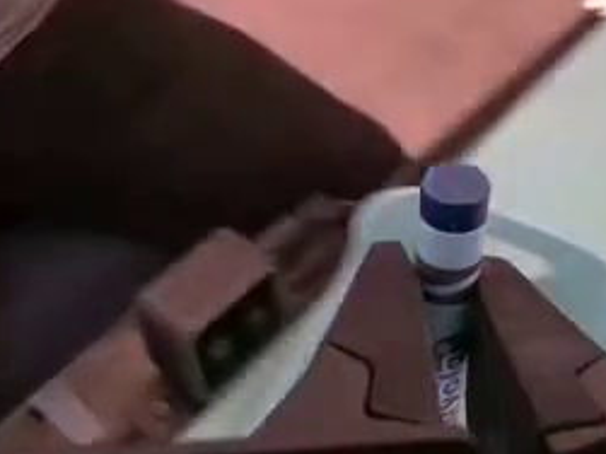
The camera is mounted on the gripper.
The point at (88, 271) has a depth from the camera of 27.7 in.
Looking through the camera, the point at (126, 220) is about 28.3 in away.
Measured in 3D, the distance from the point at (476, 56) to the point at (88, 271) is 46.2 in.
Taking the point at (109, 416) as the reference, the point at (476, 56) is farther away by 52.8 in.
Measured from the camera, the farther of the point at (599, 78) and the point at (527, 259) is the point at (599, 78).
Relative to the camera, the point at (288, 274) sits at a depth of 12.5 in.
